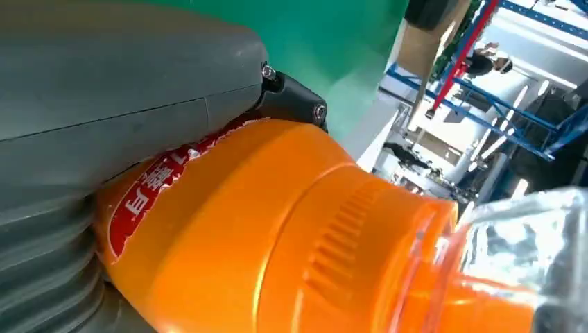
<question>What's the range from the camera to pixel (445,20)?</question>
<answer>Roughly 81.7 centimetres.</answer>
